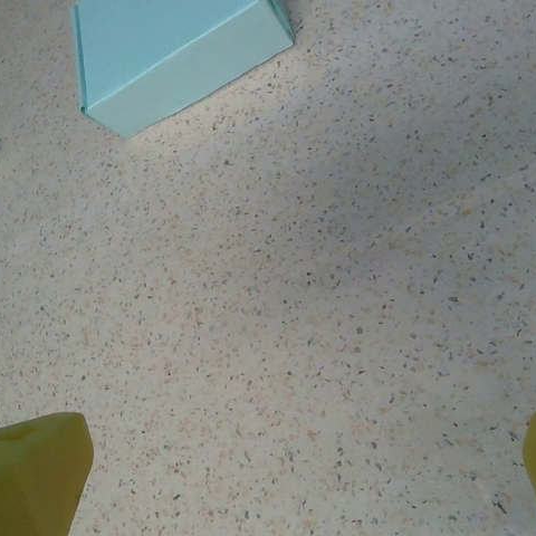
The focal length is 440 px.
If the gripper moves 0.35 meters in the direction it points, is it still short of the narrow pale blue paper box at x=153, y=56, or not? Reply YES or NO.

NO

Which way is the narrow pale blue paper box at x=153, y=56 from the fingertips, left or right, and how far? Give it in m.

0.097 meters to the left

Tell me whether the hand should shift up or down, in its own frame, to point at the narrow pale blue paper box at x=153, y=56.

up

